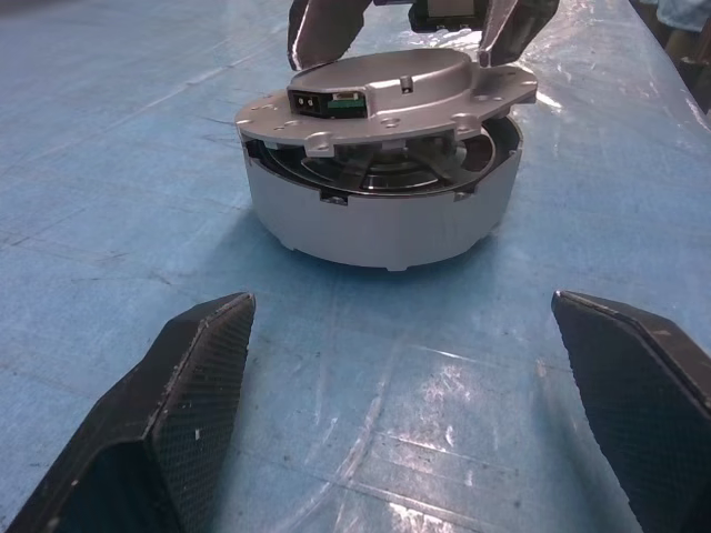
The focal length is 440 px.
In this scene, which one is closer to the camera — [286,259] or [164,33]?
[286,259]

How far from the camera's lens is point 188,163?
7.87 inches

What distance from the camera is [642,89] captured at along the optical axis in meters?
0.275

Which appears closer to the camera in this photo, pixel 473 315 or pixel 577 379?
pixel 577 379

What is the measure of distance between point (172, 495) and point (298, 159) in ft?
0.298

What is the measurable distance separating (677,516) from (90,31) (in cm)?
49.7

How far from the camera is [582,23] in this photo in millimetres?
401

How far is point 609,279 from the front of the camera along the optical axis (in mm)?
145

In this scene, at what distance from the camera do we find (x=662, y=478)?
0.216 feet

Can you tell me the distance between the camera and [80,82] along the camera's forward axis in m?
0.283

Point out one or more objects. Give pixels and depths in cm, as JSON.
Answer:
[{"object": "lid", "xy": [390, 96], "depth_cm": 11.3}, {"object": "motor housing", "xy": [383, 217], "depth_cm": 11.8}]

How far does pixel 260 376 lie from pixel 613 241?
13.3cm

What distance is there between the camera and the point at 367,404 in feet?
0.359

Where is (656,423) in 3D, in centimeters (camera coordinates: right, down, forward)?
(4.6, 2.4, 6.7)

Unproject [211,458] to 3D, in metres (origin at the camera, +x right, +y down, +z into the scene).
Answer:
(-0.026, 0.033, 0.077)

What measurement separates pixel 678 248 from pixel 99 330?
197mm

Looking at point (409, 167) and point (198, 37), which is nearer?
point (409, 167)

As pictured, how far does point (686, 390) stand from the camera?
62 millimetres
